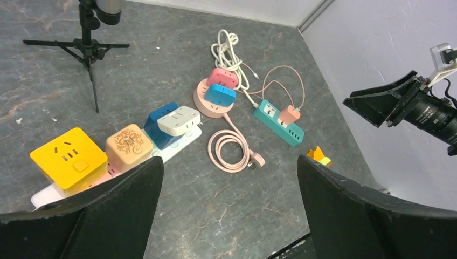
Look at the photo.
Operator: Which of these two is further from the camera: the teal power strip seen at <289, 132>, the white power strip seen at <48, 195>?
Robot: the teal power strip
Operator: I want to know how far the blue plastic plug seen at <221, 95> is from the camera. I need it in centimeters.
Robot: 52.9 cm
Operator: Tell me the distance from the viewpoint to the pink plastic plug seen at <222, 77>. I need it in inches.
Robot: 21.5 in
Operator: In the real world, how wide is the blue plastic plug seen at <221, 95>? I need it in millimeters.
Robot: 67 mm
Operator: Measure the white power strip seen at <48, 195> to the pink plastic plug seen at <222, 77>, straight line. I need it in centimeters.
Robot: 39.1 cm
